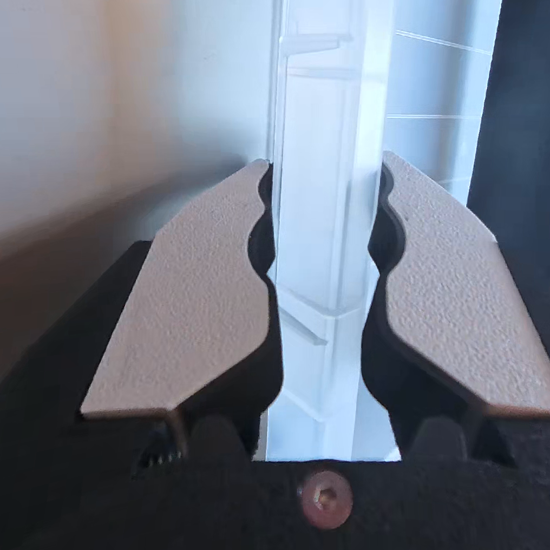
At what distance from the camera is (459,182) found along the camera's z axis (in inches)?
8.77

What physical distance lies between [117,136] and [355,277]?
0.073 meters

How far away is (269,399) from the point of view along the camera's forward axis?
83 mm

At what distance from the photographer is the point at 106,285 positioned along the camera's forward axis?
8.9 centimetres

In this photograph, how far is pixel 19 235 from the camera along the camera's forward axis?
0.113 meters

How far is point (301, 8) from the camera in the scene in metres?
0.101

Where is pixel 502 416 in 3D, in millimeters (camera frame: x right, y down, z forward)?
(33, 19, 63)

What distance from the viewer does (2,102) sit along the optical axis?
3.89 inches

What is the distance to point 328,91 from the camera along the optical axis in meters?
0.101

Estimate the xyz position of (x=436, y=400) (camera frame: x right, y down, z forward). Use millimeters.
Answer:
(25, 18, 68)

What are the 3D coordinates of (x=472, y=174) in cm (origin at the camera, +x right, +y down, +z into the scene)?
(10.9, -5.6, 22.1)

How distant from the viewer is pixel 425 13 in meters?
0.162

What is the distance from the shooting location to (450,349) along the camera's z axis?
0.234ft
